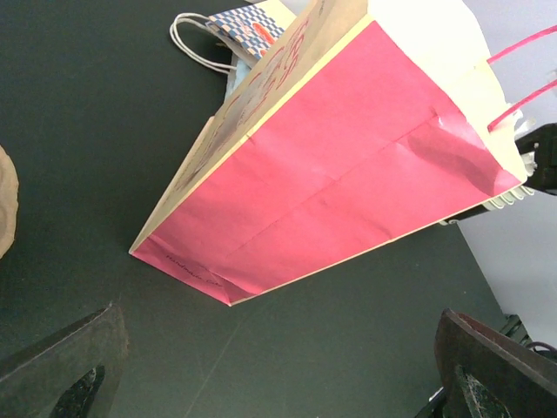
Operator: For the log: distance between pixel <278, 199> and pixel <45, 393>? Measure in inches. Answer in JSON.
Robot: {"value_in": 6.0}
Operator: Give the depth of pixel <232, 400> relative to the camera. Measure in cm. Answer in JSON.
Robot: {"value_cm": 30.3}
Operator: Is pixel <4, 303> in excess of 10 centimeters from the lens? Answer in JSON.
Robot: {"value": true}
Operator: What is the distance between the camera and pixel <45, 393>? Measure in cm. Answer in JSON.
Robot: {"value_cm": 6.4}
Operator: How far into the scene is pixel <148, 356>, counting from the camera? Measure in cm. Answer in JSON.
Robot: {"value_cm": 27.8}
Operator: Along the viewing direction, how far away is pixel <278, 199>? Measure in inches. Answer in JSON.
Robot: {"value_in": 8.0}
